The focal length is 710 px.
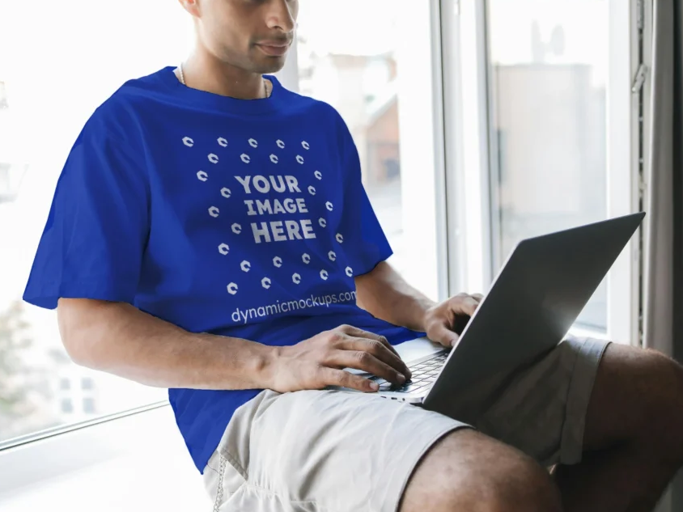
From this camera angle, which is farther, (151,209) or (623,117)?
(623,117)

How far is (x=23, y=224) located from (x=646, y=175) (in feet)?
5.12

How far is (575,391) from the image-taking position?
1097 millimetres

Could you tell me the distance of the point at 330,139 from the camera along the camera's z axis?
4.58 ft

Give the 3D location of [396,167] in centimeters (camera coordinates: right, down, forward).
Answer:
(20, -32, 254)

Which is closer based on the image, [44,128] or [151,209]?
[151,209]

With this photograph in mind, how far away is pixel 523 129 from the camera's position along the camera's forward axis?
2.47 m

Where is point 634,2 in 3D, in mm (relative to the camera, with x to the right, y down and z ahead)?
(767, -664, 1841)

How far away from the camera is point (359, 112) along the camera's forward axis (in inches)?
94.5

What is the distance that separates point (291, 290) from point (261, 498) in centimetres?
37

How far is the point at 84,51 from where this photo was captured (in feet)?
5.53

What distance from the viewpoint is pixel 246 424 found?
37.6 inches

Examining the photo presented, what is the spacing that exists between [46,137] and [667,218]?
4.84ft

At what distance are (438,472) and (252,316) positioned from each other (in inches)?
17.8

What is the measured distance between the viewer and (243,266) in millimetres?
1116

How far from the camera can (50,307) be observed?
41.7 inches

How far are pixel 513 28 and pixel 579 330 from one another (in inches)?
41.5

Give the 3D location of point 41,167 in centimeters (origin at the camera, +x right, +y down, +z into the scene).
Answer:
(-69, -20, 164)

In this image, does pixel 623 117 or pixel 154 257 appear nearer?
pixel 154 257

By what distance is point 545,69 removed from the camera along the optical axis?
2371 millimetres

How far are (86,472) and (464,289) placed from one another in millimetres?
1464

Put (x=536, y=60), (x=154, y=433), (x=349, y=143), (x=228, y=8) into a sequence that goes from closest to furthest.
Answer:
(x=228, y=8)
(x=349, y=143)
(x=154, y=433)
(x=536, y=60)

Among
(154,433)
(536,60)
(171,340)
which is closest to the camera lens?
(171,340)
